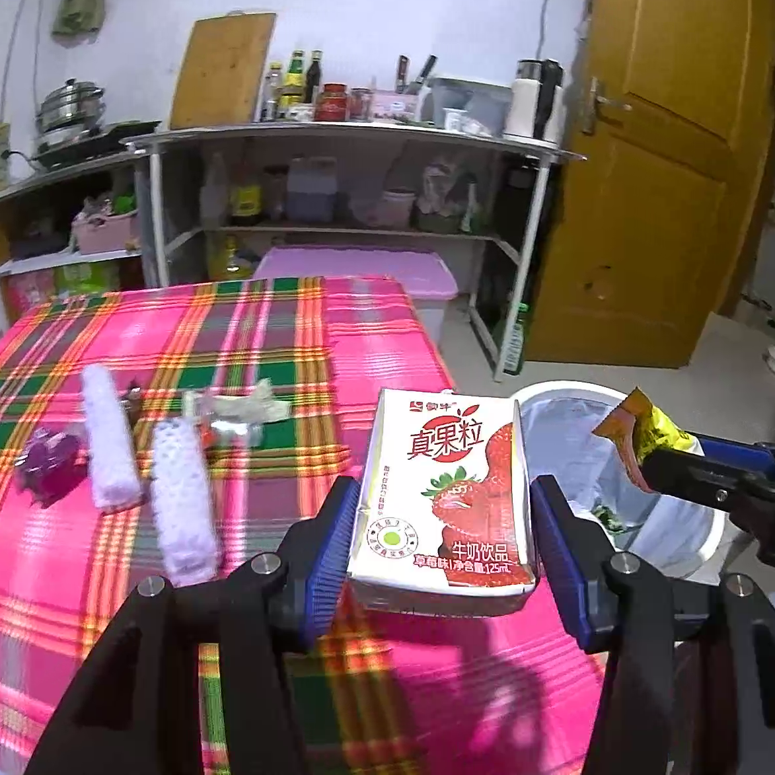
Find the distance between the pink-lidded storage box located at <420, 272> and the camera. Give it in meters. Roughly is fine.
1.11 meters
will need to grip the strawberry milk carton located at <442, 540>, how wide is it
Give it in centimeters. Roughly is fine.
5 centimeters
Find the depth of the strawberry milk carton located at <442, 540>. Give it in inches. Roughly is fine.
4 inches
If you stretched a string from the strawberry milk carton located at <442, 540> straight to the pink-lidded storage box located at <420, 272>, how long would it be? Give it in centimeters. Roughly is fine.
106 centimeters
